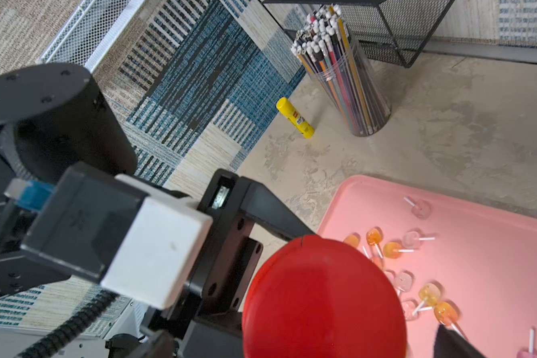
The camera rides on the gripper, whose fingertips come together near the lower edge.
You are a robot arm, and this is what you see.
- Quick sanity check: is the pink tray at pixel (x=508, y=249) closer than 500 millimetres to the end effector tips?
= yes
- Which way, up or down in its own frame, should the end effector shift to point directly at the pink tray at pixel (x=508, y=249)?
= down
